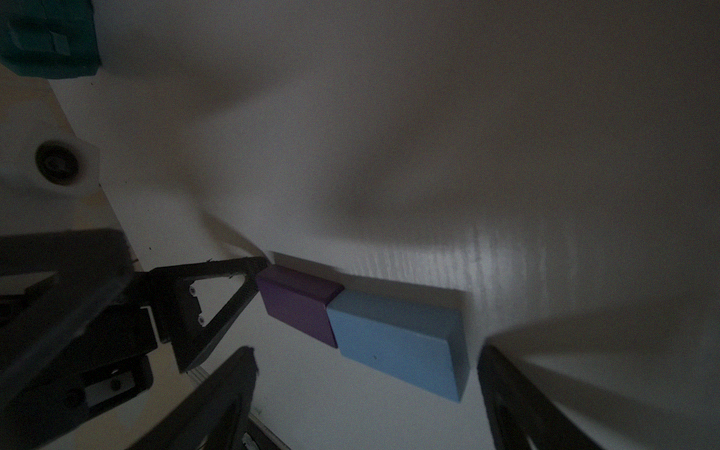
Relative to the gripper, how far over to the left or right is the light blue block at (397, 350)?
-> 13 mm to the right
